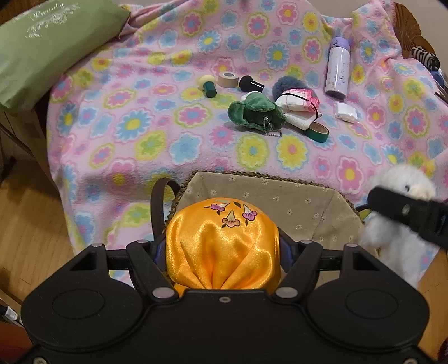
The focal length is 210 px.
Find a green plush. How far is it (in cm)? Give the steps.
Location: (255, 112)
Edge pixels: (229, 104), (286, 118)
Apparent span = √((286 - 229)² + (118 - 104)²) = 59 px
Actual span ≈ 9.1 cm
Distance = focal length × actual span / apparent span = 210 × 9.1 / 59 = 32.4 cm
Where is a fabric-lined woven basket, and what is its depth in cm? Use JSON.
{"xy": [279, 196], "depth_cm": 29.9}
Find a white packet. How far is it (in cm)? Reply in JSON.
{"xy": [345, 112], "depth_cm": 39.6}
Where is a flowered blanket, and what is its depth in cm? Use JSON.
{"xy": [140, 126], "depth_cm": 32.5}
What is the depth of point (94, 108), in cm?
34.2
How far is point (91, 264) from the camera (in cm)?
7.9
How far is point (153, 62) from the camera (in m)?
0.45
